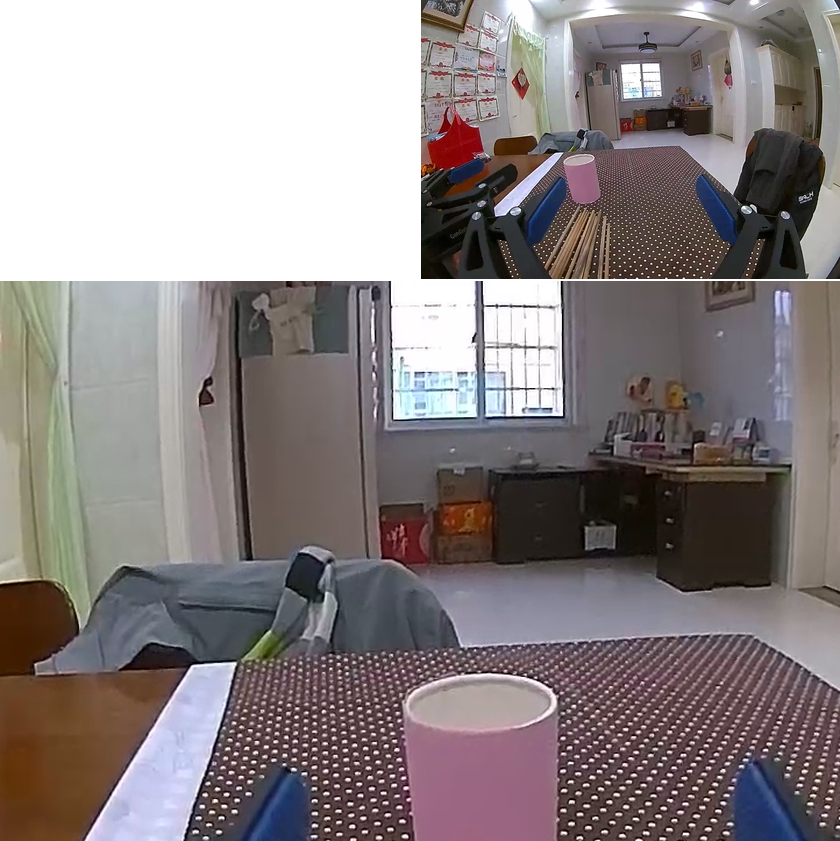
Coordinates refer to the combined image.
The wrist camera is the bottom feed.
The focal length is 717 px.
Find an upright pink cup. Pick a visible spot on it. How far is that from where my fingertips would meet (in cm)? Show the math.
Where the fingertips would meet: pixel (518, 774), depth: about 13.1 cm
Upright pink cup: pixel (482, 795), depth: about 36.0 cm
Forward = object depth - fingertip depth = 36.0 - 13.1 = 22.9 cm
Right of the fingertips: about -1.9 cm
Down from the fingertips: about 7.2 cm
Total distance = sqrt(forward^2 + right^2 + down^2) = sqrt(22.9^2 + (-1.9)^2 + 7.2^2) = 24.1 cm
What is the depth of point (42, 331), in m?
1.757
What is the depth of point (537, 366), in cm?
456.4
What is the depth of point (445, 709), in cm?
39.8
